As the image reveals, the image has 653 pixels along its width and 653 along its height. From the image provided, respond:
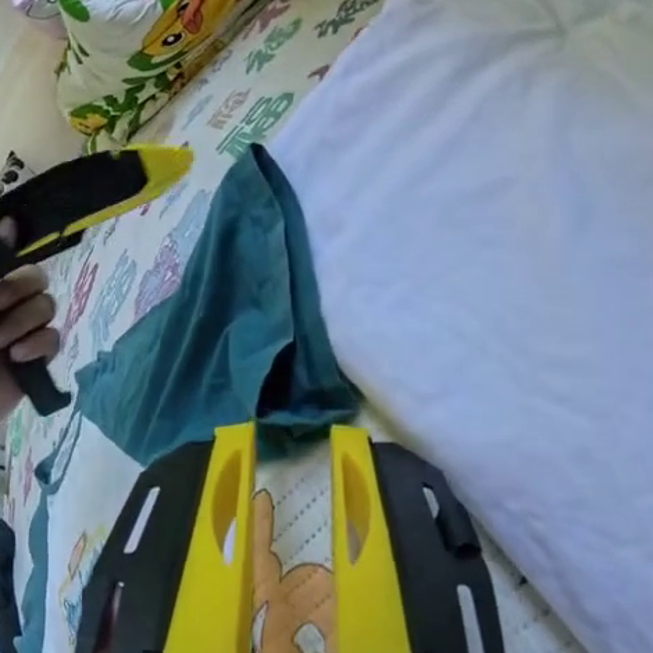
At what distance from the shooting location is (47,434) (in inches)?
24.11

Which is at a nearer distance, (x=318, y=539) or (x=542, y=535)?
(x=542, y=535)

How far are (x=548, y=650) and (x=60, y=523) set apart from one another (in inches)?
22.71

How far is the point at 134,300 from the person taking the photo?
0.466 meters

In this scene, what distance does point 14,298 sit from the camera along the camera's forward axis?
0.179 metres

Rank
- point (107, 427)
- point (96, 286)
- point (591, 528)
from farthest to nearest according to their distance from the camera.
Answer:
point (96, 286) > point (107, 427) > point (591, 528)

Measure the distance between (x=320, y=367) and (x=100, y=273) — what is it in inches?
23.79

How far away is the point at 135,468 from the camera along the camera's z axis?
316 mm

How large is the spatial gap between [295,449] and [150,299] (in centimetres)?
29.9

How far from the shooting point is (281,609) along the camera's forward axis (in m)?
0.174

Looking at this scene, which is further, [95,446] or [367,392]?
[95,446]

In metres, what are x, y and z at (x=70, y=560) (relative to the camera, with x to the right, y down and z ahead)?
(-0.328, 0.274, 0.362)

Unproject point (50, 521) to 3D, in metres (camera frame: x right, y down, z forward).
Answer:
(-0.420, 0.267, 0.444)

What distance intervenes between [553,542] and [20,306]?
10.90 inches

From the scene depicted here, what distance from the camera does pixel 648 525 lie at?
87 mm

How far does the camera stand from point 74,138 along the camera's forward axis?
1525 millimetres

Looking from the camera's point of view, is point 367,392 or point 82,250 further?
point 82,250

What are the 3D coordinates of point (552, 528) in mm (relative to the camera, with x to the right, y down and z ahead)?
(78, 62, 108)

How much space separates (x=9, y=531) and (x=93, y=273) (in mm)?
708

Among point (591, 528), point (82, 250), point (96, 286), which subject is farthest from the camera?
point (82, 250)

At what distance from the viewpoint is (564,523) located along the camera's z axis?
105 millimetres

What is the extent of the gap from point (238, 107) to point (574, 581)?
56.3cm

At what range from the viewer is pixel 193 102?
25.56 inches
